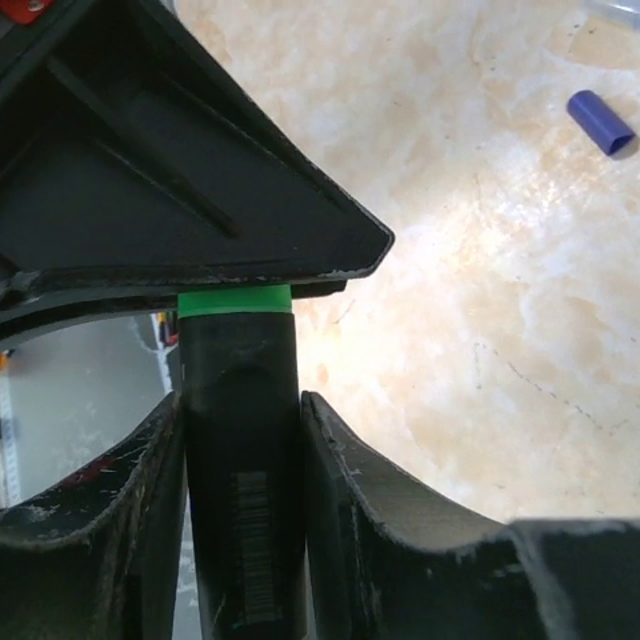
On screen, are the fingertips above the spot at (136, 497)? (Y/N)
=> Y.
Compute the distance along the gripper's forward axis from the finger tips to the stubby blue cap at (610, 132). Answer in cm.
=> 13.6 centimetres ahead.
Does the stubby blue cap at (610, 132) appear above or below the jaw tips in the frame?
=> The stubby blue cap at (610, 132) appears above the jaw tips in the frame.
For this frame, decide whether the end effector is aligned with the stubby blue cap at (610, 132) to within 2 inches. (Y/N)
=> N
